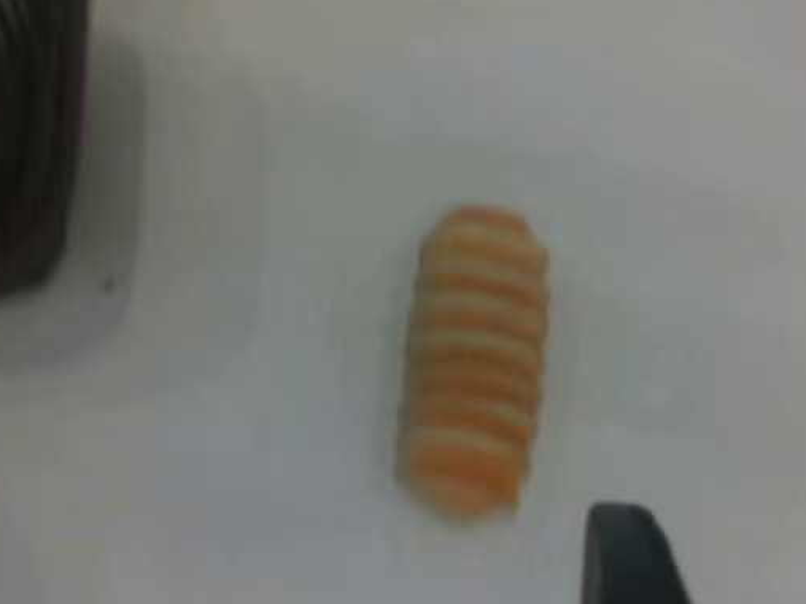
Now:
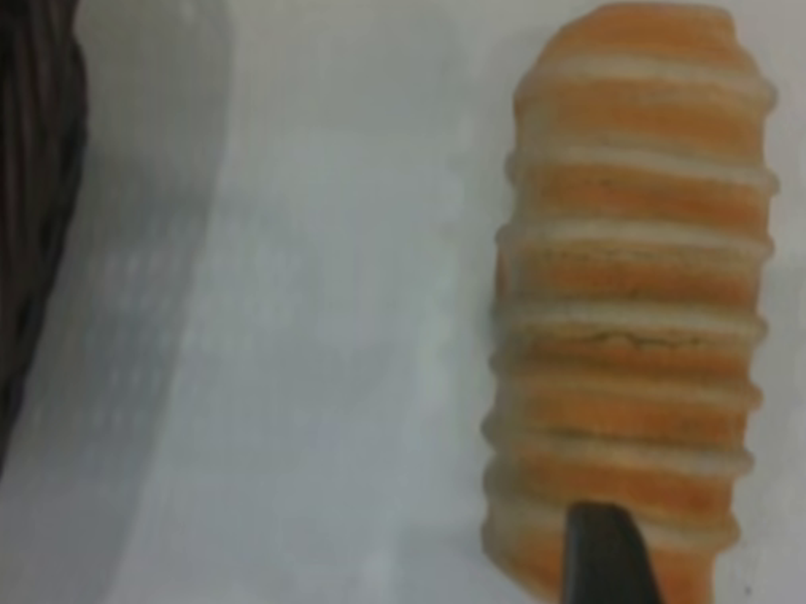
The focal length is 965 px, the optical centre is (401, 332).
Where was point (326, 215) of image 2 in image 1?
[314, 310]
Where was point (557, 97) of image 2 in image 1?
[441, 242]
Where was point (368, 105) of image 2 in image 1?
[341, 258]
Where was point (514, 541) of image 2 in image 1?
[411, 452]
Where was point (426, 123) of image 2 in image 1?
[373, 269]
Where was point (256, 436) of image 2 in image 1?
[262, 424]
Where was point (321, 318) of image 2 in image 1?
[307, 363]
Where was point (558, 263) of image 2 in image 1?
[440, 314]
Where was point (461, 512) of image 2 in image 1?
[381, 472]
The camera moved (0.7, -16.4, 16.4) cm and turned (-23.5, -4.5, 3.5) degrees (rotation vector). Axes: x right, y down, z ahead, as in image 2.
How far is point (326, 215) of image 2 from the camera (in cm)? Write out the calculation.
Match in image 1: (314, 310)
Lens distortion: small
Without the rotation = (314, 310) rotated by (23.5, 4.5, -3.5) degrees = (372, -109)
Shift in y = -109 - 215 = -324 px
Pixels from centre = -109 - 332 = -441 px
Depth = (focal length · move down - pixels from centre · move ahead) / shift = (965 · (-16.4) - (-441) · 16.4) / (-324) = (-15826 - (-7232.4)) / (-324) = -8593.6 / (-324) = 26.5 cm
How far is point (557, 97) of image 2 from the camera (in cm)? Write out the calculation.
Match in image 1: (441, 242)
Lens distortion: small
Without the rotation = (441, 242) rotated by (23.5, 4.5, -3.5) degrees = (509, -207)
Shift in y = -207 - 97 = -304 px
Pixels from centre = -207 - 332 = -539 px
Depth = (focal length · move down - pixels from centre · move ahead) / shift = (965 · (-16.4) - (-539) · 16.4) / (-304) = (-15826 - (-8839.6)) / (-304) = -6986.4 / (-304) = 23.0 cm
